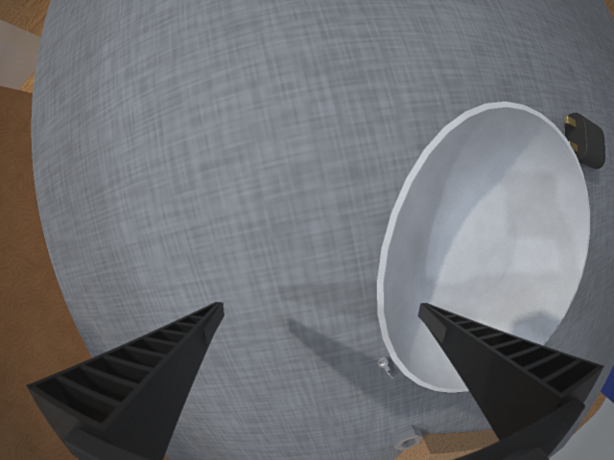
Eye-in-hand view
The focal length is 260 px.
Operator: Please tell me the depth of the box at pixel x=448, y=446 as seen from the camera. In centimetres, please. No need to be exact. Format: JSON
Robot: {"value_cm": 17}
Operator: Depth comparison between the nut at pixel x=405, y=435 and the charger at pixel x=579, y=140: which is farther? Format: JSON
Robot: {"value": "nut"}
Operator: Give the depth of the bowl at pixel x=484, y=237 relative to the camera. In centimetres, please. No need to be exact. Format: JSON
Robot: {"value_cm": 15}
